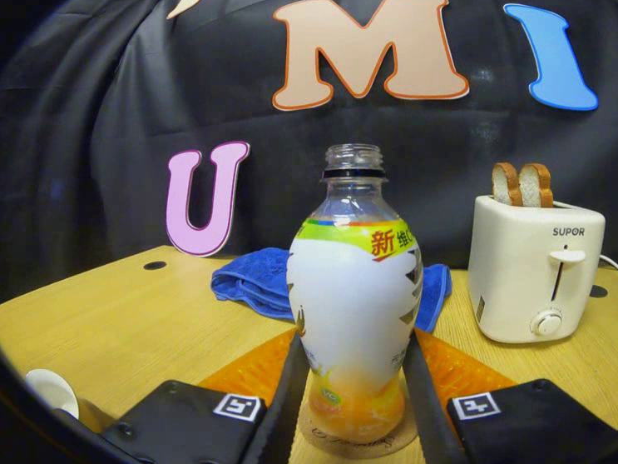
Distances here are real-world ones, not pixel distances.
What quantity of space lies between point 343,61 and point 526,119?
0.360 meters

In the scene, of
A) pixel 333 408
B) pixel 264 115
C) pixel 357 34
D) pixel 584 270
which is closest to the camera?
pixel 333 408

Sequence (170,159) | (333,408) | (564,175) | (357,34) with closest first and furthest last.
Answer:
(333,408) < (564,175) < (357,34) < (170,159)

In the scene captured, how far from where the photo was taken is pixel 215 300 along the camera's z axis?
400mm

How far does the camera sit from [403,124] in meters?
0.402

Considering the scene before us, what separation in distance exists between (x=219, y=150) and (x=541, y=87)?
0.674 meters

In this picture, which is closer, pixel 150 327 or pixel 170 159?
pixel 150 327

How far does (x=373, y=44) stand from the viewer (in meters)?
0.369

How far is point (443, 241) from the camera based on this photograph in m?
0.432

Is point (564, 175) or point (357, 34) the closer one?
point (564, 175)

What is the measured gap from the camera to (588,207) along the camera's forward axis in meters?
0.275

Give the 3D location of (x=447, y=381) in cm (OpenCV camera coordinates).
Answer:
(4.9, 6.7, 7.7)

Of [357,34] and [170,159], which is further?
[170,159]

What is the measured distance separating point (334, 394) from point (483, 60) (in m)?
0.551

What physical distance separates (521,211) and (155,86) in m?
0.945

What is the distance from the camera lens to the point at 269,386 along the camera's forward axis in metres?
0.087

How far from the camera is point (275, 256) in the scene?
0.506 m

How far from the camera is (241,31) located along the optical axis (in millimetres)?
462

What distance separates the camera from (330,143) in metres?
0.469

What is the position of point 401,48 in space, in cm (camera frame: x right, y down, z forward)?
(14.8, -37.7, 35.2)

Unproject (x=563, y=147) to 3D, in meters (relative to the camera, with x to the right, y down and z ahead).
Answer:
(0.428, -0.164, 0.275)

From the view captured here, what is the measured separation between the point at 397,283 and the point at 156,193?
0.796 metres

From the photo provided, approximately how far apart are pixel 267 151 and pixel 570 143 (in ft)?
1.938
